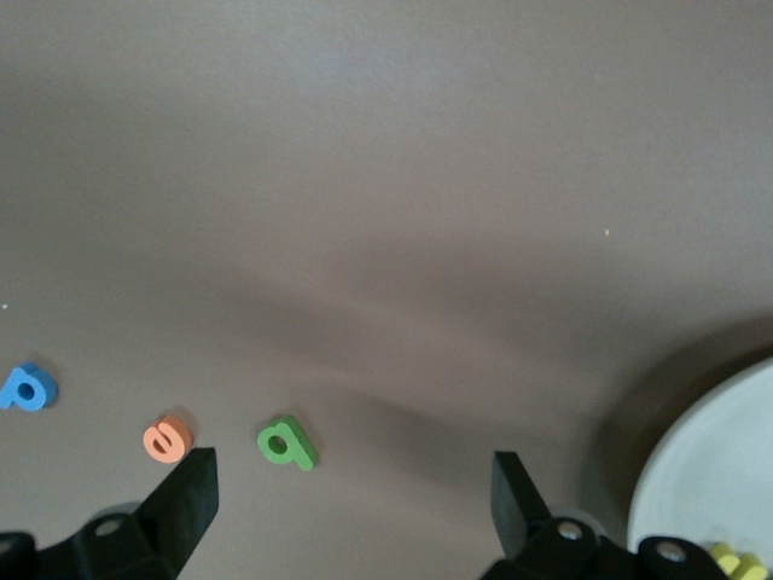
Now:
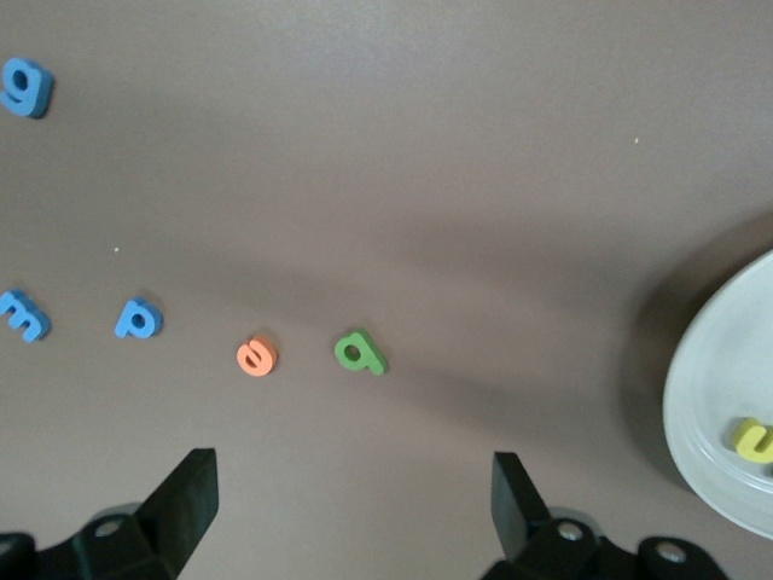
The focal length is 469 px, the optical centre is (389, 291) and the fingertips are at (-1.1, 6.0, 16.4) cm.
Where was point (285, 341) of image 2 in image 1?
[202, 424]
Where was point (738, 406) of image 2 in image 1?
[709, 528]
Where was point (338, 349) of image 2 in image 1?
[262, 440]
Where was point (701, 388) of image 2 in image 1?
[668, 503]
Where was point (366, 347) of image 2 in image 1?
[293, 439]
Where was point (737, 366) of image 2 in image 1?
[709, 484]
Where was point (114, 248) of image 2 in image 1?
[2, 305]
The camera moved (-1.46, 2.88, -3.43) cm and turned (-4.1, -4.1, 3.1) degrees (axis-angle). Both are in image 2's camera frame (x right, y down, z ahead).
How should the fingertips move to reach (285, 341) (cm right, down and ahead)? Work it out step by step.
Match in image 1: (202, 424)
Lens distortion: small
Corrected for the turn = (202, 424) rotated by (4.1, 4.1, -3.1) degrees = (249, 394)
Parallax in y = 394 - 341 = 53 px
Pixels from centre = 394 - 291 = 103 px
Depth = (focal length × move down - pixels from centre × move ahead) / parallax = (469 × 2.88 - 103 × (-3.43)) / 53 = (1350.72 - (-353.29)) / 53 = 1704.01 / 53 = 32.2 cm
Right of the camera = (x - centre x) × depth / focal length = (285 - 389) × 32.2 / 469 = -7.1 cm
Down from the camera = (y - centre y) × depth / focal length = (341 - 291) × 32.2 / 469 = 3.4 cm
Offset = (right, down, depth) - fingertips = (-7.1, 3.4, 32.2) - (-1.1, 6.0, 16.4) = (-6.0, -2.6, 15.8) cm
Between the fingers? no
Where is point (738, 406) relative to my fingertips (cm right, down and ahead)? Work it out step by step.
Match in image 1: (709, 528)
Lens distortion: small
Corrected for the turn = (709, 528) rotated by (4.1, 4.1, -3.1) degrees = (761, 480)
Parallax in y = 480 - 406 = 74 px
Pixels from centre = 480 - 291 = 189 px
Depth = (focal length × move down - pixels from centre × move ahead) / parallax = (469 × 2.88 - 189 × (-3.43)) / 74 = (1350.72 - (-648.27)) / 74 = 1998.99 / 74 = 27.0 cm
Right of the camera ≈ 20.4 cm
Down from the camera ≈ 6.7 cm
Offset = (right, down, depth) - fingertips = (20.4, 6.7, 27.0) - (-1.1, 6.0, 16.4) = (21.5, 0.7, 10.6) cm
Between the fingers? no
